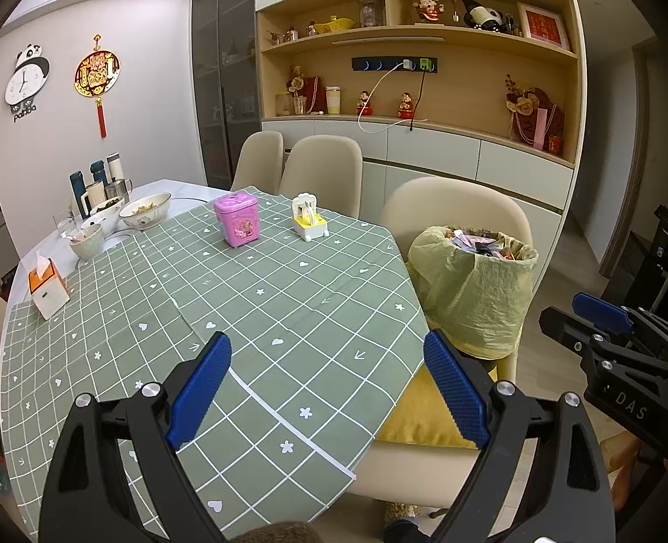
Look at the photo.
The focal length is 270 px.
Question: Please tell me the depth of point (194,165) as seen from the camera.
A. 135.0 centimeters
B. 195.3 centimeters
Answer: B

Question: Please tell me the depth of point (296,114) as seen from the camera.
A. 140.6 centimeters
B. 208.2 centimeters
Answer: A

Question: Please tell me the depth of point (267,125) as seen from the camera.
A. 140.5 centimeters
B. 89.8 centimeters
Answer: A

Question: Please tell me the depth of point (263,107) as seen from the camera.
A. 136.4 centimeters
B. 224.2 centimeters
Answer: A

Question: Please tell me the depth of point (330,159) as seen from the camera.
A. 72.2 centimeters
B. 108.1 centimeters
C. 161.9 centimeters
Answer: B

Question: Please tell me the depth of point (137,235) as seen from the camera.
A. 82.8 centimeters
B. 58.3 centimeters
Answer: B

